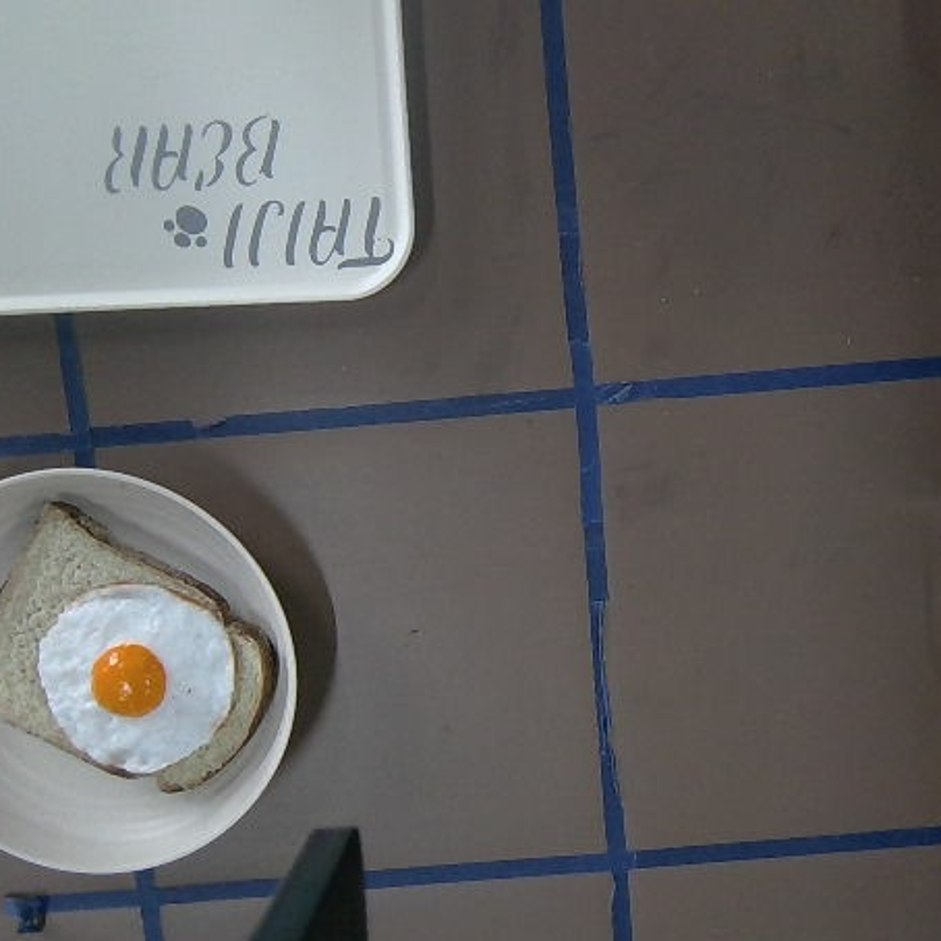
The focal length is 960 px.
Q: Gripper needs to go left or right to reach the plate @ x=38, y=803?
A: left
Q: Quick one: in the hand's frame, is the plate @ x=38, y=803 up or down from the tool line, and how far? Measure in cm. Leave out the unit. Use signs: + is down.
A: 12.8
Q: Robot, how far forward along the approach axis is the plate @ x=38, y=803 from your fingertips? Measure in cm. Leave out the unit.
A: 30.1
